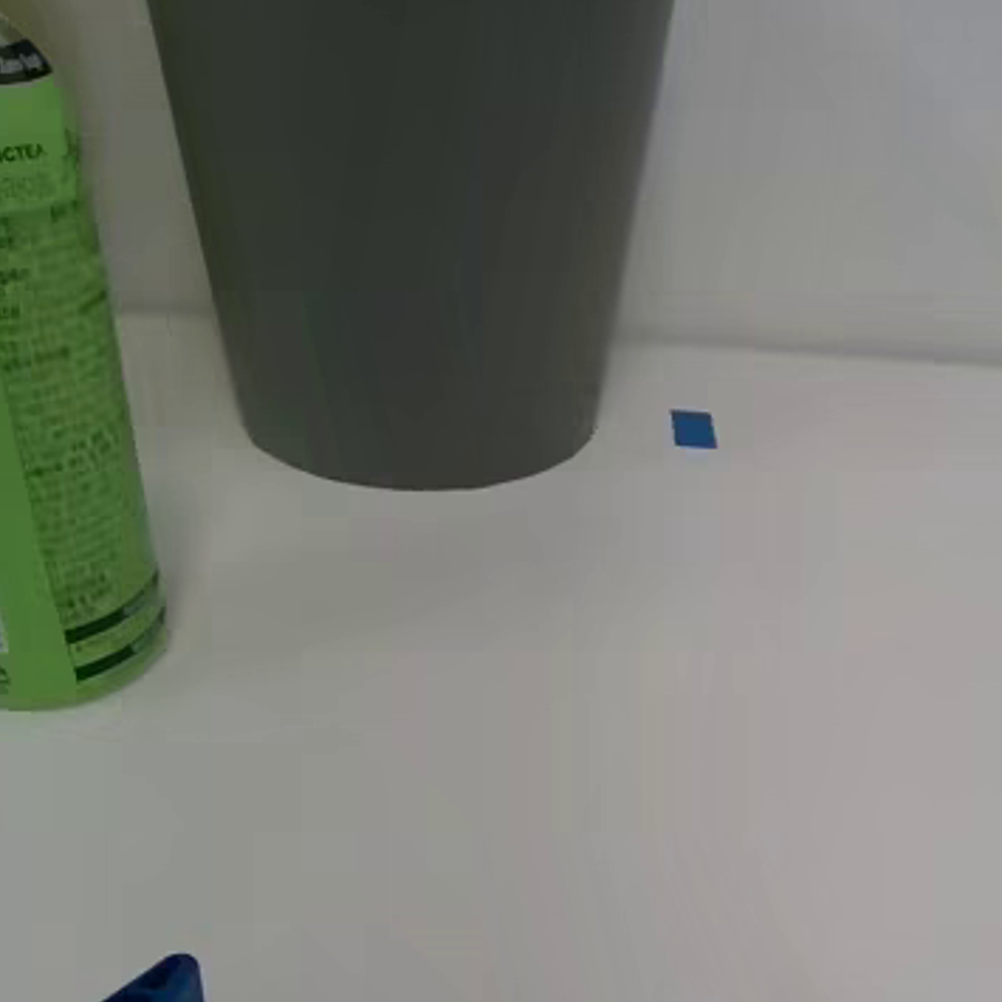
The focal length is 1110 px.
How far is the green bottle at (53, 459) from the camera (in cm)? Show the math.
Actual span: about 16.4 cm
Endpoints: (53, 69), (53, 707)
Apparent span = 707 - 69 = 638 px
Distance from the camera = focal length * actual span / apparent span = 1110 * 16.4 / 638 = 28.5 cm
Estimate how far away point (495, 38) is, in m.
0.339
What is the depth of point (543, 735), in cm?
32.6
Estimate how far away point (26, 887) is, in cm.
26.5
